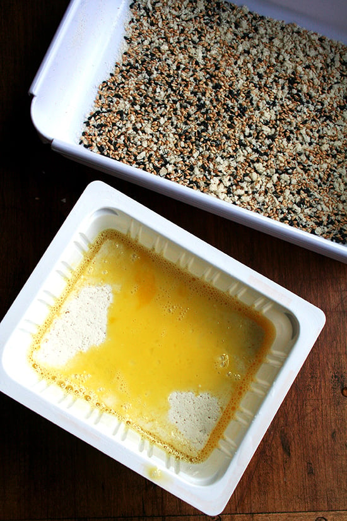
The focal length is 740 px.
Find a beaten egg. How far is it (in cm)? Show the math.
Location: (152, 345)
Edges: (64, 293), (240, 400)
Apparent span = √((240 − 64)² + (400 − 293)²) = 206 px
True span ≈ 10.5 cm
Depth = focal length × true span / apparent span = 740 × 10.5 / 206 = 37.7 cm
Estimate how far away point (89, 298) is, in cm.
38.0
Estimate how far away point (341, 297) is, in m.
0.407
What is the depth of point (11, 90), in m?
0.404
